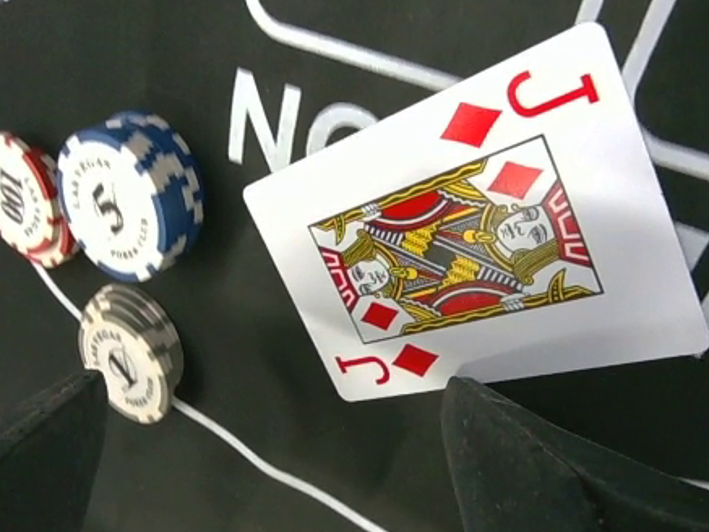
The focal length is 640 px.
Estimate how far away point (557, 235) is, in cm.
12.1
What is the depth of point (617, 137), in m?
0.11
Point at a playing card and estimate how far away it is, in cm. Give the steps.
Pixel: (484, 235)
Endpoints: (418, 105), (548, 372)
Size in the image = sqrt((548 - 418)^2 + (372 - 105)^2) = 297 px
Actual size: about 6.2 cm
Distance = focal length * actual size / size in the image = 640 * 6.2 / 297 = 13.4 cm
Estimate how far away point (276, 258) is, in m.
0.17
